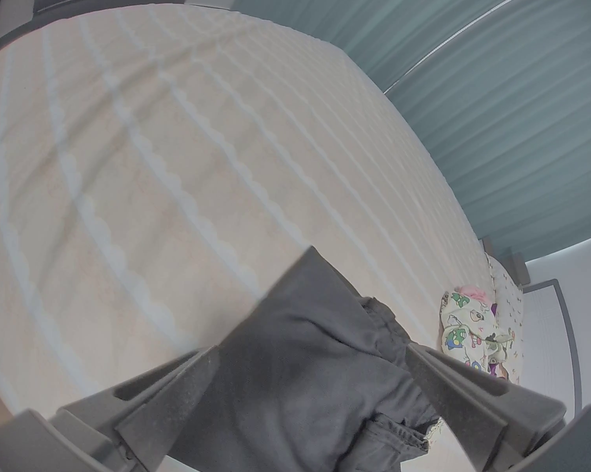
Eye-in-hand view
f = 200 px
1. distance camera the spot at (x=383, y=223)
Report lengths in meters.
0.344 m
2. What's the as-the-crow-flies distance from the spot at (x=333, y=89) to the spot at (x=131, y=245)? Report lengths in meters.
0.583 m
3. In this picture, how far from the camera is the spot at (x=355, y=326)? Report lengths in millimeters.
194 mm
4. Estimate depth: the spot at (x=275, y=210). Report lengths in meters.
0.226 m
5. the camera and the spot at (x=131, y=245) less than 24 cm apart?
yes
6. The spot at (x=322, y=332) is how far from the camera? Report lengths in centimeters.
17.9 cm
